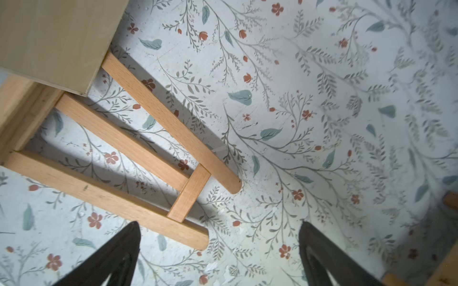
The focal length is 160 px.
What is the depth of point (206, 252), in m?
0.213
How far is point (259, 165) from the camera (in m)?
0.221
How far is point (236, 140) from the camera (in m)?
0.217
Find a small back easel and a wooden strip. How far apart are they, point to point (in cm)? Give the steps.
Small back easel: at (169, 223), depth ≈ 17.7 cm
Wooden strip: at (112, 66), depth ≈ 17.2 cm
Difference across the image ≈ 17.1 cm
Depth difference = 17.7 - 17.2 = 0.5 cm
Total distance = √(difference across the image² + depth difference²) = √(17.1² + 0.5²) = 17.1 cm
